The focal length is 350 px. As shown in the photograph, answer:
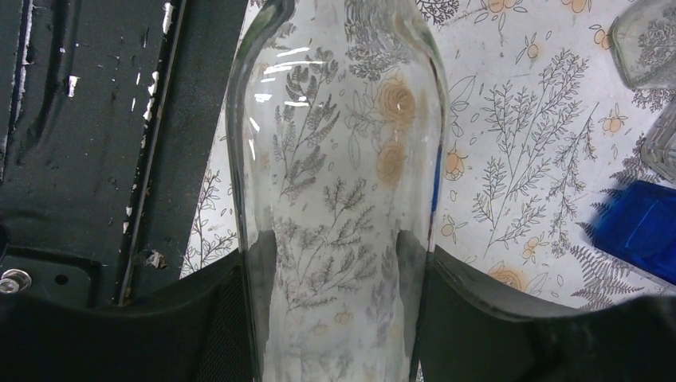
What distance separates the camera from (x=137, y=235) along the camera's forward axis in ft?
0.683

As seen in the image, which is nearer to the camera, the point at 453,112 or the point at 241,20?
the point at 241,20

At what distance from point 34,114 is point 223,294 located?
0.173 meters

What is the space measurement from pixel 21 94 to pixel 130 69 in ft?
0.175

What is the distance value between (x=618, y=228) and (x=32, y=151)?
0.380m

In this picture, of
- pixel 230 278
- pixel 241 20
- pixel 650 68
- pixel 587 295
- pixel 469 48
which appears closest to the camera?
pixel 230 278

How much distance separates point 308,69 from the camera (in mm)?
198

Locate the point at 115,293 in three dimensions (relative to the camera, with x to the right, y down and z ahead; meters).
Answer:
(-0.139, 0.060, 0.209)

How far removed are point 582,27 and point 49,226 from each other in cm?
35.3

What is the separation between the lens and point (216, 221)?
0.696 ft

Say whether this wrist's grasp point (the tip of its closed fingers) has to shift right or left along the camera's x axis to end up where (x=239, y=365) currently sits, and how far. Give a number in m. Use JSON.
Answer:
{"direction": "left", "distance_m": 0.027}

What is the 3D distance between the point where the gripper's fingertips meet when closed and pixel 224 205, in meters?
0.094

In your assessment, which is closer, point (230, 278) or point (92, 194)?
point (230, 278)

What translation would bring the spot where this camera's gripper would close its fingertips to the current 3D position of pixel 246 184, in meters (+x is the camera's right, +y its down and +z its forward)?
(-0.056, -0.025, 0.058)

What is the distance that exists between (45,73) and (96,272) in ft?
0.367

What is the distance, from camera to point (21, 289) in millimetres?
191

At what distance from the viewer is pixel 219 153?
202 mm

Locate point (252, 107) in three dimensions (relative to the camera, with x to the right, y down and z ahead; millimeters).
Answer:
(-51, -50, 196)

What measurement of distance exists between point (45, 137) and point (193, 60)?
0.285 ft

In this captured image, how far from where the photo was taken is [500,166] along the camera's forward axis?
0.244 metres

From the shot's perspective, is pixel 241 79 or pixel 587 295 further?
pixel 587 295

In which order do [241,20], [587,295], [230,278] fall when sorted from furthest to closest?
[587,295] → [241,20] → [230,278]

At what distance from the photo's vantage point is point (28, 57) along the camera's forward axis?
169mm

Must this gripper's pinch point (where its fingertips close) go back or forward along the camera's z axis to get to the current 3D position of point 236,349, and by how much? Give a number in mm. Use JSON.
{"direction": "back", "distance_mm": 58}

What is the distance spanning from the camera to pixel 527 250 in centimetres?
27.0

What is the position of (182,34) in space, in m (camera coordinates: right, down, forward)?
(-0.085, -0.086, 0.184)

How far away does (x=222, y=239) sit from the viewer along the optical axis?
216 mm
